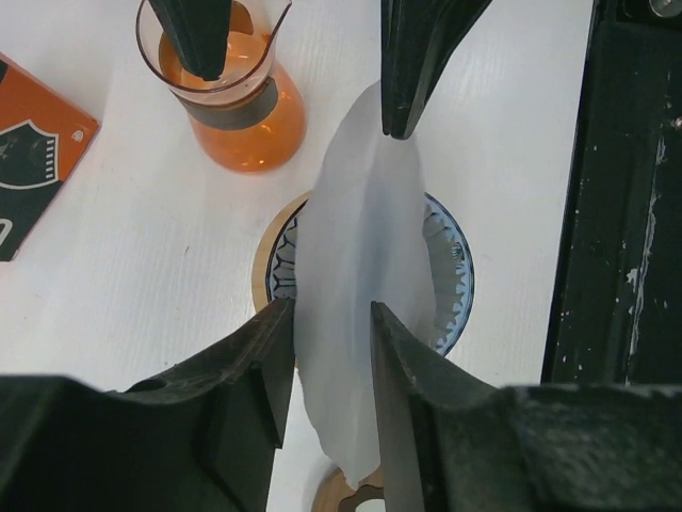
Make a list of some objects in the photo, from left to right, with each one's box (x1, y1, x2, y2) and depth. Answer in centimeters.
- orange and black box: [0, 53, 99, 261]; 29.1 cm
- glass carafe: [136, 0, 306, 172]; 25.6 cm
- round wooden coaster: [251, 191, 311, 313]; 24.2 cm
- blue patterned bowl: [265, 194, 474, 356]; 20.0 cm

